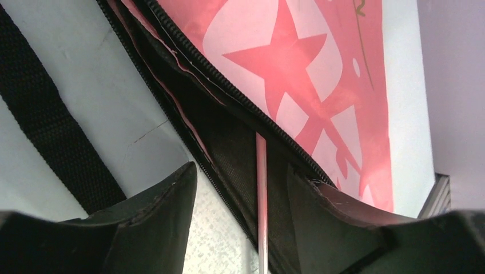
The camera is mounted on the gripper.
| the pink cover seen at [295, 49] offset left or right of the gripper | right by 4.3 centimetres |
| the black strap seen at [29, 92] left/right of gripper | left |
| remaining end effector advance to the pink cover seen at [295, 49] | 9.8 centimetres |
